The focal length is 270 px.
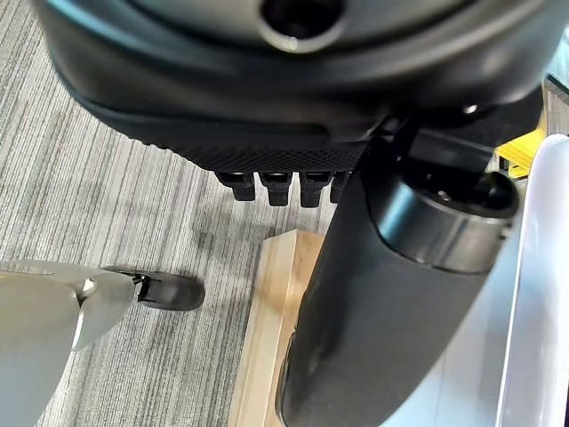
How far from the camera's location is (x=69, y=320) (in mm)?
206

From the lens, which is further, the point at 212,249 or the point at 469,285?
the point at 212,249

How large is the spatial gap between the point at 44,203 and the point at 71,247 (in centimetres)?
9.2

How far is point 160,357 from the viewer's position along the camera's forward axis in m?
0.51

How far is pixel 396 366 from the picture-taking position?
75 mm

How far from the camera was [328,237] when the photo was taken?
2.94 inches

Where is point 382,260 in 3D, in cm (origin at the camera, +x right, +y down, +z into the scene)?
(1.9, 0.8, 6.2)

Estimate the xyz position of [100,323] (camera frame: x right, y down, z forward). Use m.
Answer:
(-0.207, 0.101, 0.283)

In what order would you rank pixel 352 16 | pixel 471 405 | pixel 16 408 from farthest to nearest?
pixel 471 405 > pixel 16 408 > pixel 352 16

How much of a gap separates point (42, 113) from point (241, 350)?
58.7 centimetres

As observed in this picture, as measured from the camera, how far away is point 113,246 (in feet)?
1.65

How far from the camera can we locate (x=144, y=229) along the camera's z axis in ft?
1.71

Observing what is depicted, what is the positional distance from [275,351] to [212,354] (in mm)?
192

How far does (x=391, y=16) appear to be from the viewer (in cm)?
4.0

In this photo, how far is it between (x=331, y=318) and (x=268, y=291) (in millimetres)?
448

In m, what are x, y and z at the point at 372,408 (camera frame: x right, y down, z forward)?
(0.022, 0.055, 0.083)

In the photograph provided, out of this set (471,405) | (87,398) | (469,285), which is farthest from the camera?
(87,398)

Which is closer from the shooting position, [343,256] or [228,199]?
[343,256]

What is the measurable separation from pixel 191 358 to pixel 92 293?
12.73 inches

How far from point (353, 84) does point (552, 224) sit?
194mm

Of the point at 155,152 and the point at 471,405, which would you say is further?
the point at 155,152

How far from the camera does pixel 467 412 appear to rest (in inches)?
7.39

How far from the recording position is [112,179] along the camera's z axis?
0.52 metres
